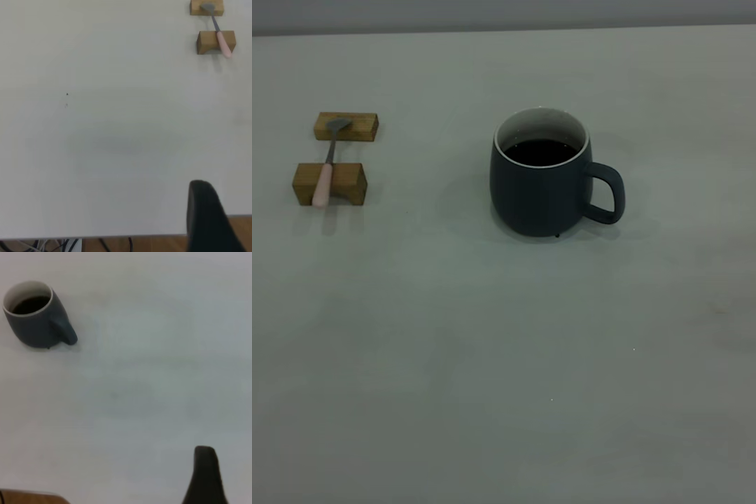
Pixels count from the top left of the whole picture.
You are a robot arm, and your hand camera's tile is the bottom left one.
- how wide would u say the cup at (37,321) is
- 9.1 cm.
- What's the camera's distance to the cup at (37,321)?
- 51.1 cm.
